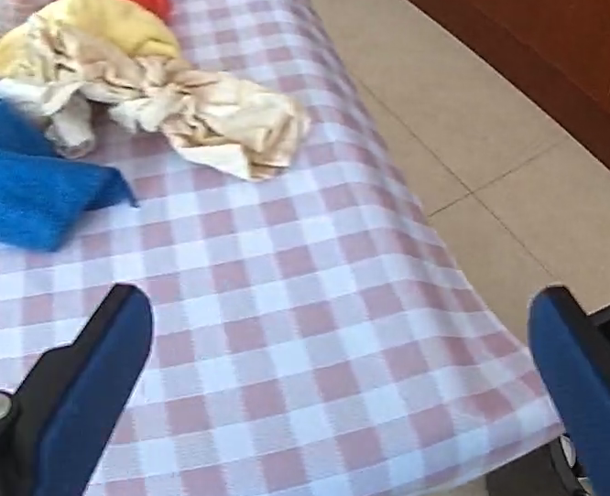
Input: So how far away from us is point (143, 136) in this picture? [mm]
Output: 285
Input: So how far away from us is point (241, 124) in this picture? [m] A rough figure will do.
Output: 0.26
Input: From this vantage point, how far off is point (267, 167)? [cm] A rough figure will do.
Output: 27
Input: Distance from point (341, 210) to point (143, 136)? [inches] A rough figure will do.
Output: 4
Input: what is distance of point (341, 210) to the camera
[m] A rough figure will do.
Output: 0.26
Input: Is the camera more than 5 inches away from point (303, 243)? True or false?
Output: true
